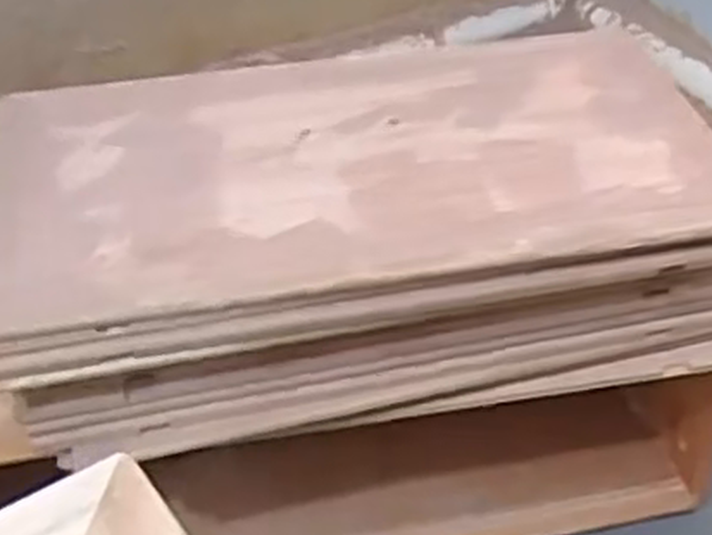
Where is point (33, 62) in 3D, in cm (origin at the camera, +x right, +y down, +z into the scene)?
(-58.3, -36.9, 189.5)

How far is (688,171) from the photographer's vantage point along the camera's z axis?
3.362 feet

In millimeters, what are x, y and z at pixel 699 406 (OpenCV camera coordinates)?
(473, 191, 1413)

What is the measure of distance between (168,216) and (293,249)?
14.1 cm

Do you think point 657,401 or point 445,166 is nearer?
point 445,166

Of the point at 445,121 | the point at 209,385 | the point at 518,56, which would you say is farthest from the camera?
the point at 518,56

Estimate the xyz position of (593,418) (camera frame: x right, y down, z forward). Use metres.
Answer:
(0.330, 0.209, 1.427)

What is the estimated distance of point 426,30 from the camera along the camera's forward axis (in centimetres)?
217.3

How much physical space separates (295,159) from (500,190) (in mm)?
218

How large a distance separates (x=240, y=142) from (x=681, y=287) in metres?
0.484

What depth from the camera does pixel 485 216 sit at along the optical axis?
3.211 ft

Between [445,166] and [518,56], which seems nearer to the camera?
[445,166]

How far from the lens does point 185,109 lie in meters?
1.154

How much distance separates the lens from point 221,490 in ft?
4.355

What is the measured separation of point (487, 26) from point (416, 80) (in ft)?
3.381

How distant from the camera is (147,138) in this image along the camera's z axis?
43.89 inches

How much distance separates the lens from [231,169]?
1.075m

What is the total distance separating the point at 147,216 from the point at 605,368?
1.618 feet

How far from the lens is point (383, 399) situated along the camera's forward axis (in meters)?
1.025

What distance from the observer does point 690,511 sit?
4.427 ft

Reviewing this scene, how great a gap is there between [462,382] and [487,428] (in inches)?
15.79

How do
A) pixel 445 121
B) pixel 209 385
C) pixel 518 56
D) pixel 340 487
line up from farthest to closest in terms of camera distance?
pixel 340 487, pixel 518 56, pixel 445 121, pixel 209 385

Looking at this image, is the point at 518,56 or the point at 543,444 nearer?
the point at 518,56
